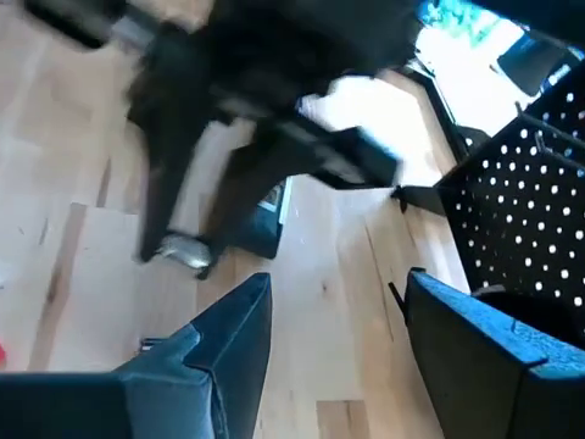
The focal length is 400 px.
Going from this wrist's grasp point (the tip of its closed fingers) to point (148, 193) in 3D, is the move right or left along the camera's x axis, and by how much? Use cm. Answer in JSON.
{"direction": "left", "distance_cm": 7.6}

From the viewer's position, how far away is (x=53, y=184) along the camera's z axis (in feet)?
0.866

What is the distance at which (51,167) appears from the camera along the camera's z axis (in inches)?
10.62

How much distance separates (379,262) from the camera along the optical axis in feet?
1.273

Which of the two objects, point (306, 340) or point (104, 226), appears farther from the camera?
point (306, 340)

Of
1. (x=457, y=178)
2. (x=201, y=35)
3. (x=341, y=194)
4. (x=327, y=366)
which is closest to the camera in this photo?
(x=201, y=35)

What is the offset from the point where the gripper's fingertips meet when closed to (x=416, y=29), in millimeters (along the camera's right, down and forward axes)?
(31, -87, 32)

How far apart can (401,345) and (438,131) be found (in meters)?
0.411

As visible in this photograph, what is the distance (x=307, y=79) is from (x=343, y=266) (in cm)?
21.9

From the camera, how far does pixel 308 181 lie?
0.399 meters

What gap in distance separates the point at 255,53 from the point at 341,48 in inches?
1.49

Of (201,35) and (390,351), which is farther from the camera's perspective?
(390,351)

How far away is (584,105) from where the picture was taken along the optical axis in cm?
34.8

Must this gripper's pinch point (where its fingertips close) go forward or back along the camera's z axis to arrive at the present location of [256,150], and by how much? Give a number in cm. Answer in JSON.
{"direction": "forward", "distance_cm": 8.2}

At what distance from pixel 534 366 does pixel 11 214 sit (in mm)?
277

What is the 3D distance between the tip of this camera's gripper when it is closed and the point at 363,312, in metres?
0.247

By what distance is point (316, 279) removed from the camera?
1.099ft

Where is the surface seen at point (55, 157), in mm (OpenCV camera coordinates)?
(-163, -42, 275)

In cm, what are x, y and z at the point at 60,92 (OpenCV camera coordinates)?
(-17.8, -9.8, 30.6)

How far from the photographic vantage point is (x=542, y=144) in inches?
14.81

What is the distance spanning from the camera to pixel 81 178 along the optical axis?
27.7cm

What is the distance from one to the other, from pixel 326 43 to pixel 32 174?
216 millimetres

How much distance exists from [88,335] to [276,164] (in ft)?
0.494

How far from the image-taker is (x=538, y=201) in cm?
37.1

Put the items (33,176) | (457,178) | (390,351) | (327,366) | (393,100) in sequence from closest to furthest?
1. (33,176)
2. (327,366)
3. (390,351)
4. (457,178)
5. (393,100)

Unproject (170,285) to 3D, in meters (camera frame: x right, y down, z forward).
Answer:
(-0.082, 0.045, 0.268)

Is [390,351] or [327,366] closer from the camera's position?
[327,366]
